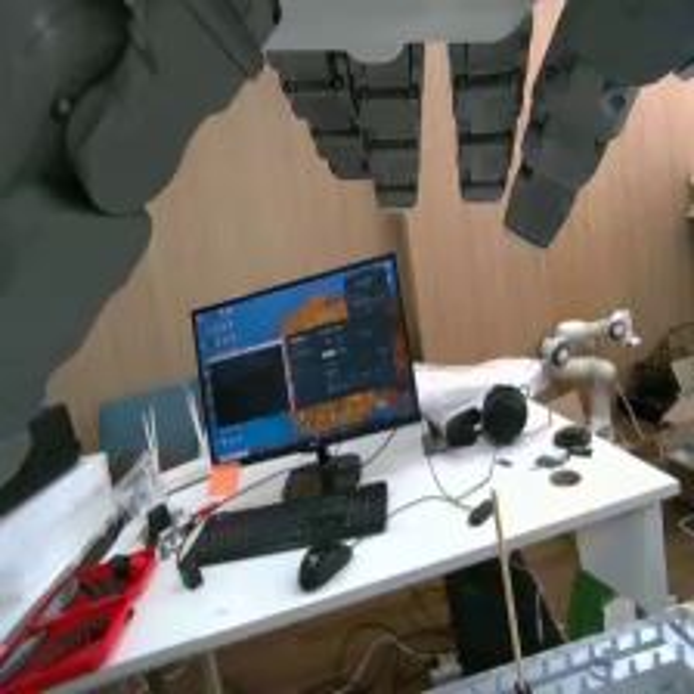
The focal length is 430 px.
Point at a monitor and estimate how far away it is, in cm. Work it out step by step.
Location: (317, 364)
Opposite edges: (203, 382), (408, 351)
Apparent size = sqrt((408 - 203)^2 + (382 - 351)^2) = 207 px
True size ≈ 53.2 cm
Depth = focal length * true size / apparent size = 430 * 53.2 / 207 = 110.5 cm
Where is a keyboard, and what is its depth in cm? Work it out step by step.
Location: (227, 537)
Opposite edges: (197, 542), (386, 506)
Apparent size = sqrt((386 - 197)^2 + (542 - 506)^2) = 192 px
True size ≈ 43.1 cm
Depth = focal length * true size / apparent size = 430 * 43.1 / 192 = 96.5 cm
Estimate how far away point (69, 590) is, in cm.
88.5
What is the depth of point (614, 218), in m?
2.813
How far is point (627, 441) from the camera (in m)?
2.654
